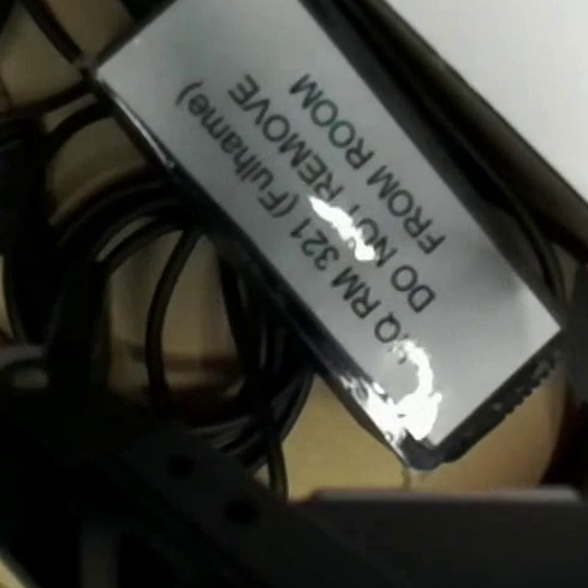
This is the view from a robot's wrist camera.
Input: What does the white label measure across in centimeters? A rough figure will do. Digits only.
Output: 4
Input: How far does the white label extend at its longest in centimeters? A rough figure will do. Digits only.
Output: 10
